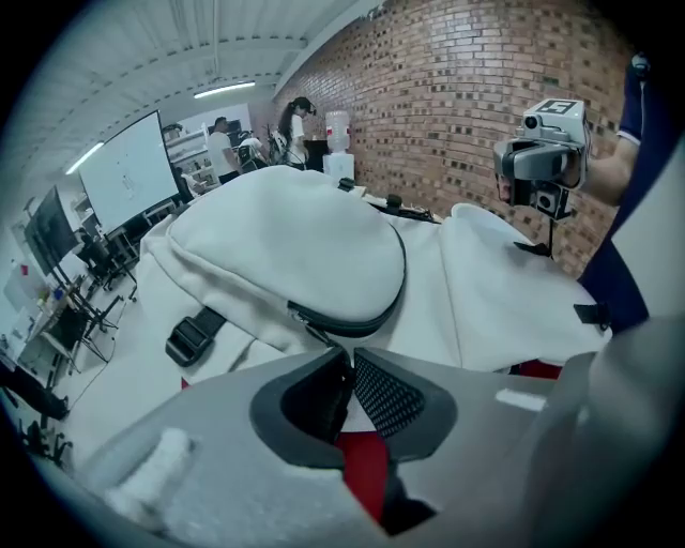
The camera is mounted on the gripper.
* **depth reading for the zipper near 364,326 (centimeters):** 14.3
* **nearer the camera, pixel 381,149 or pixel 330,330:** pixel 330,330
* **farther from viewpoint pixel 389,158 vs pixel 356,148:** pixel 356,148
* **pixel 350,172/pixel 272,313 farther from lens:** pixel 350,172
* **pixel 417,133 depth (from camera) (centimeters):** 98.9
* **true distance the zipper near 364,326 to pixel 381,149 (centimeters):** 175.3
